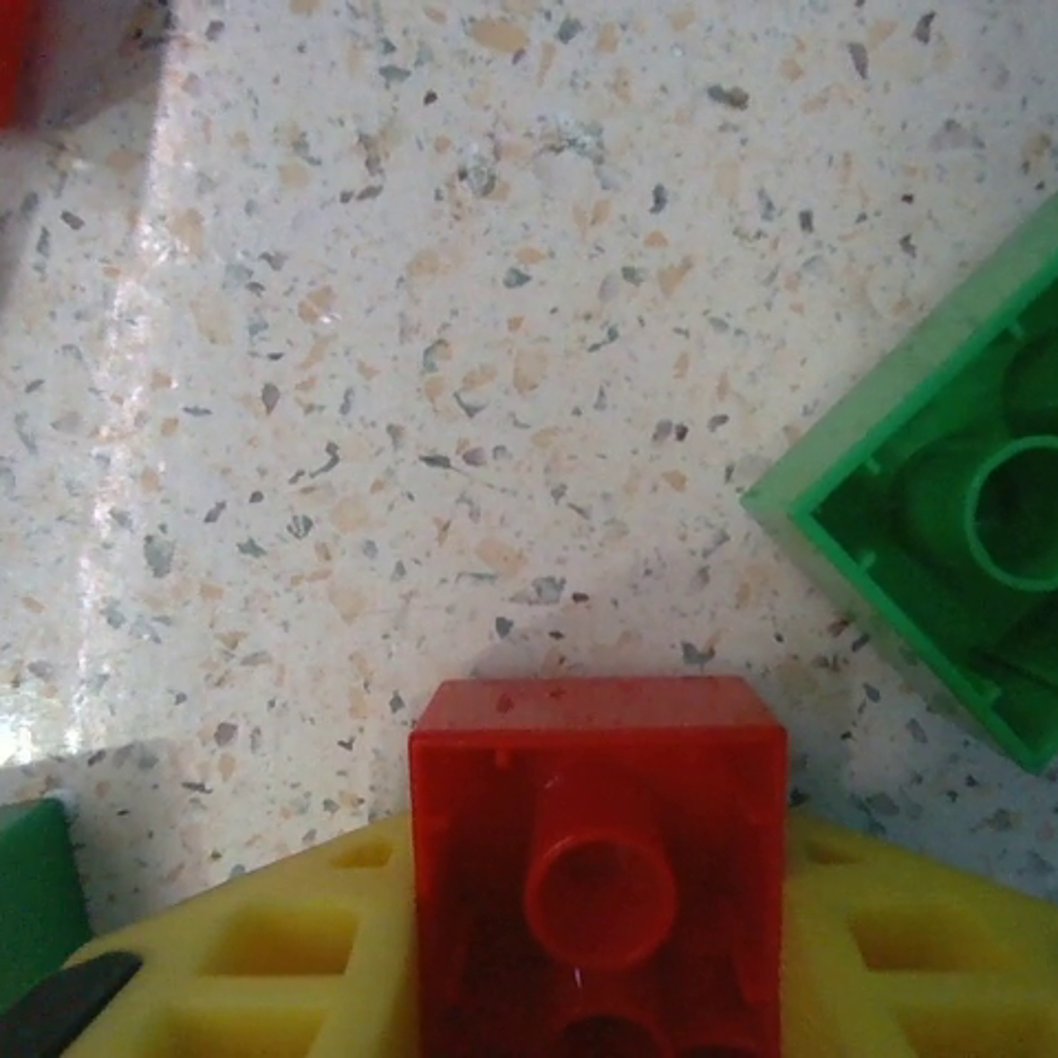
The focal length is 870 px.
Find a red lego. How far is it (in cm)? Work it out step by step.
Position in the image: (600, 816)
Endpoints: (417, 867), (781, 867)
Size in pixels = 781 - 417 = 364 px
Actual size ≈ 3.0 cm
Distance = focal length * actual size / size in pixels = 870 * 3.0 / 364 = 7.2 cm
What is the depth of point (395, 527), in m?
0.09
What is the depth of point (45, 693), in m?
0.09
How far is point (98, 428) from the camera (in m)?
0.09
